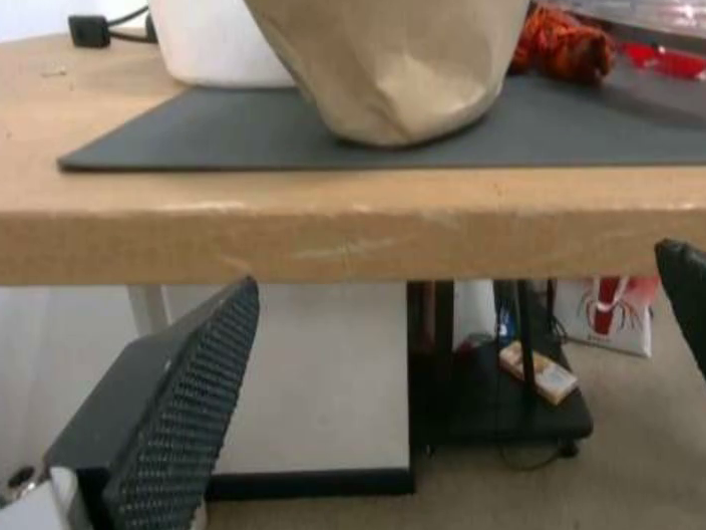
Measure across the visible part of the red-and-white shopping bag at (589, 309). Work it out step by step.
Physical size ≈ 25.7 cm
Edges: (556, 305), (651, 317)
Size in the image = √((651 − 556)² + (317 − 305)²) = 96 px
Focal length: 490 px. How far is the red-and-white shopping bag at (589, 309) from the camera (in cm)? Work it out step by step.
Distance from the camera = focal length × physical size / size in the image = 490 × 25.7 / 96 = 131.2 cm
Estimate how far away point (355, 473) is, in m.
1.013
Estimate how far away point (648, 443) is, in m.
1.147
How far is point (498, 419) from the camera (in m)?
1.092
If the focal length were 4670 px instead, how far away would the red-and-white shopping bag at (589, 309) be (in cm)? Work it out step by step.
Distance from the camera = focal length × physical size / size in the image = 4670 × 25.7 / 96 = 1250.2 cm
